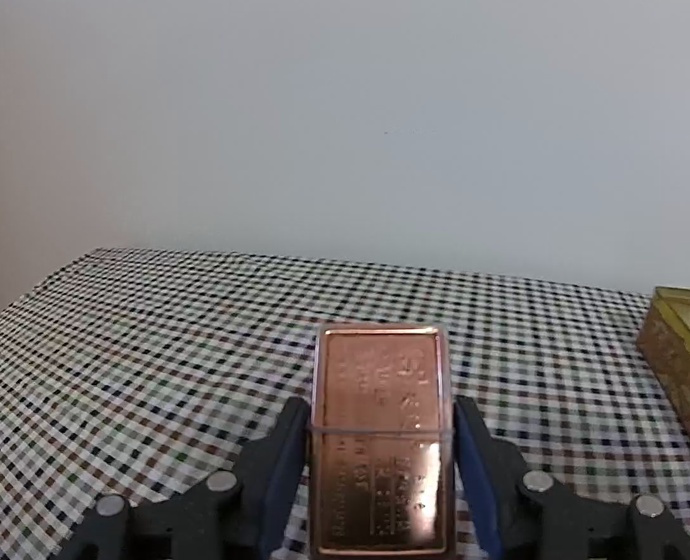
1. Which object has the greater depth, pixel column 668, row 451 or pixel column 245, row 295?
Pixel column 245, row 295.
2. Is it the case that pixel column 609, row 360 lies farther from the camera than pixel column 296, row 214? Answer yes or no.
No.
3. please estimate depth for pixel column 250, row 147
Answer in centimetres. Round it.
41 cm.
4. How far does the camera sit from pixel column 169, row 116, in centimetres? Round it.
42 cm.
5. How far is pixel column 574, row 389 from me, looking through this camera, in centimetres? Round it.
22 cm.
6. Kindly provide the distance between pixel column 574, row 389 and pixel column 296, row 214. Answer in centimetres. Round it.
33 cm.
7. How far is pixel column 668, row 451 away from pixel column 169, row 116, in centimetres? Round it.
58 cm.
